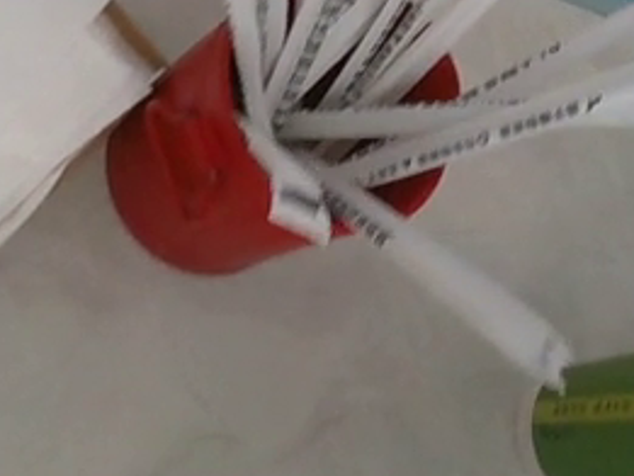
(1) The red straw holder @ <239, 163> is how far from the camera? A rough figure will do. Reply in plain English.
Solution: It's about 12 inches away.
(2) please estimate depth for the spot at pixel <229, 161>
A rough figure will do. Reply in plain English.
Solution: I'd say 12 inches.
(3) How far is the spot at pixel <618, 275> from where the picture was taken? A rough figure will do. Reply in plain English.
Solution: 21 inches from the camera.
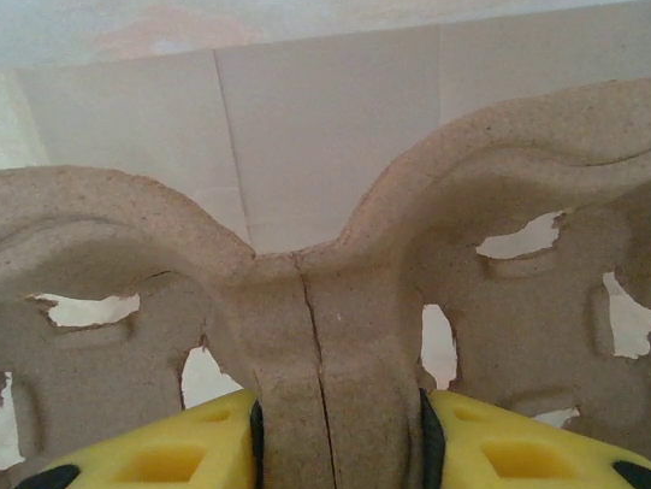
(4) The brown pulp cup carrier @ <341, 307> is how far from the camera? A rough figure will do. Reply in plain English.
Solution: It's about 3 inches away.
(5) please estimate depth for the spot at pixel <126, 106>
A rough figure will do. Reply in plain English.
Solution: I'd say 6 inches.
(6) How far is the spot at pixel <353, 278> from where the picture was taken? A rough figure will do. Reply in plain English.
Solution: 3 inches from the camera.
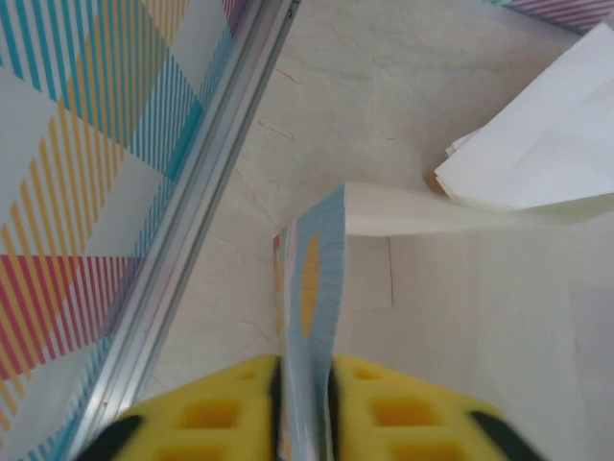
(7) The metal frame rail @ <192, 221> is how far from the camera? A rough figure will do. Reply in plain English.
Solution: It's about 15 inches away.
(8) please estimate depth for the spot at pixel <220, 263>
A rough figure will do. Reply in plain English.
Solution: I'd say 14 inches.
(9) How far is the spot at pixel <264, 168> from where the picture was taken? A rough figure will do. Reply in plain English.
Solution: 14 inches from the camera.
